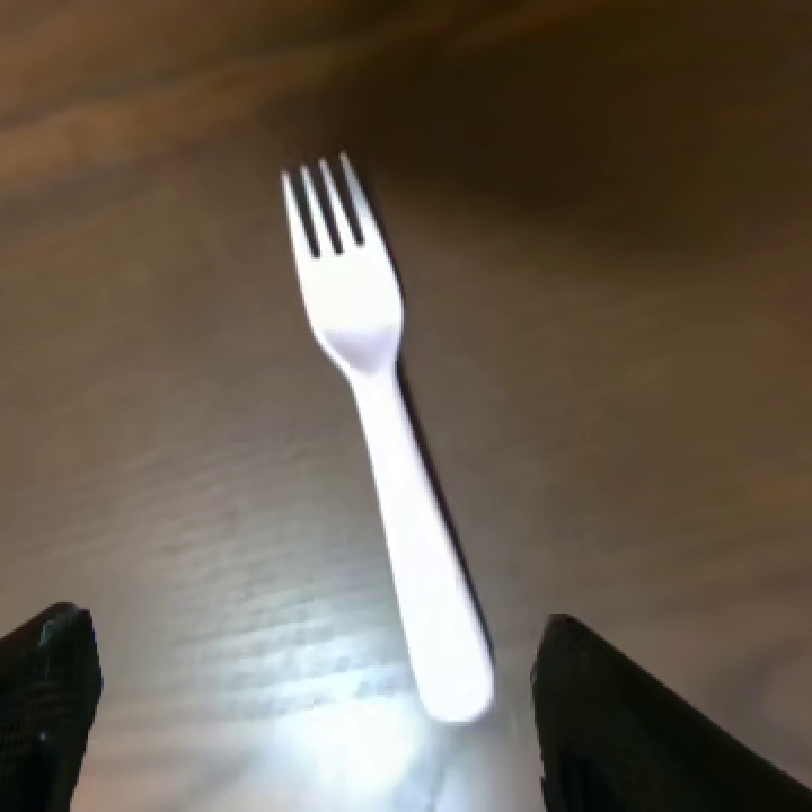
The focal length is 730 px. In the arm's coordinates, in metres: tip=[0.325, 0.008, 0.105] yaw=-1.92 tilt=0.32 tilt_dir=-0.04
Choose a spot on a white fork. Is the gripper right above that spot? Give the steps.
White fork: at (380, 429)
Going straight down, the gripper lands at: (349, 476)
Error right in the picture ≈ 0.009 m
Error up in the picture ≈ 0.014 m
Picture right, in the arm's axes = (cos(yaw), sin(yaw)) = (cos(-1.92), sin(-1.92)) = (-0.342, -0.940)
Picture up, in the arm's axes = (-sin(yaw), cos(yaw)) = (0.940, -0.342)
Move = error right × picture right + error up × picture up = 0.009 × (-0.342, -0.940) + 0.014 × (0.940, -0.342) = (0.010, -0.013) m
New position = tip + move = (0.325, 0.008) + (0.010, -0.013) = (0.335, -0.005) m
Length of the move = √(0.010² + (-0.013)²) = 0.016 m
Lined up (within 0.02 m)? 0.016 < 0.02, so yes
